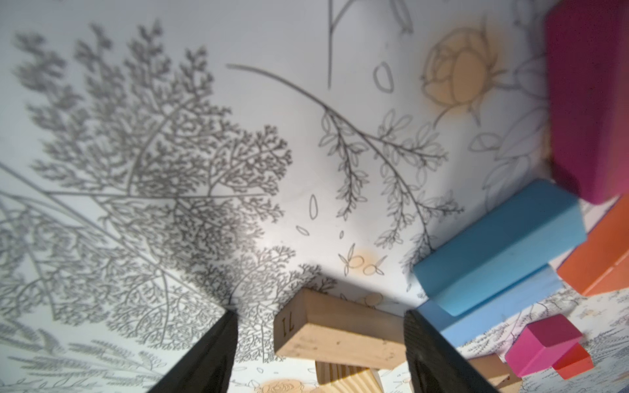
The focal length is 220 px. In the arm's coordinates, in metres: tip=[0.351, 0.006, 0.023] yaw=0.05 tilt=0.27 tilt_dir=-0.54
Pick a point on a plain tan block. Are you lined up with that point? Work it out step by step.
Plain tan block: at (326, 329)
Going straight down, the gripper lands at: (318, 320)
Gap right in the picture ≈ 0.002 m
Gap up in the picture ≈ 0.007 m (measured in the arm's xy plane; from this camera angle, the point appears below the landing spot)
Picture right, in the arm's axes = (cos(yaw), sin(yaw)) = (cos(0.05), sin(0.05)) = (0.999, 0.050)
Picture up, in the arm's axes = (-sin(yaw), cos(yaw)) = (-0.050, 0.999)
Move = gap right × picture right + gap up × picture up = 0.002 × (0.999, 0.050) + 0.007 × (-0.050, 0.999) = (0.002, 0.007) m
New position = tip + move = (0.351, 0.006) + (0.002, 0.007) = (0.353, 0.013) m
Length of the move = √(0.002² + 0.007²) = 0.007 m
Lined up (within 0.02 m)? 0.007 < 0.02, so yes
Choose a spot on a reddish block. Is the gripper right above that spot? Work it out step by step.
Reddish block: at (547, 339)
Going straight down, the gripper lands at: (318, 320)
Gap right in the picture ≈ 0.160 m
Gap up in the picture ≈ -0.069 m
Picture right, in the arm's axes = (cos(yaw), sin(yaw)) = (cos(0.05), sin(0.05)) = (0.999, 0.050)
Picture up, in the arm's axes = (-sin(yaw), cos(yaw)) = (-0.050, 0.999)
Move = gap right × picture right + gap up × picture up = 0.160 × (0.999, 0.050) + (-0.069) × (-0.050, 0.999) = (0.163, -0.061) m
New position = tip + move = (0.351, 0.006) + (0.163, -0.061) = (0.514, -0.055) m
Length of the move = √(0.163² + (-0.061)²) = 0.174 m
Lined up (within 0.02 m)? 0.174 ≥ 0.02, so no
